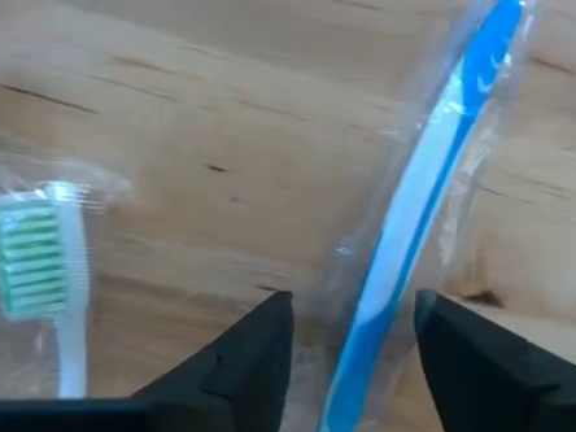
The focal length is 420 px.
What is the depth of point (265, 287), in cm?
10.3
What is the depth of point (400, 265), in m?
0.10
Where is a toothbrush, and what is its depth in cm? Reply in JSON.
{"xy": [465, 92], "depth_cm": 9.8}
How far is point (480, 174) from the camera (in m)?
0.10
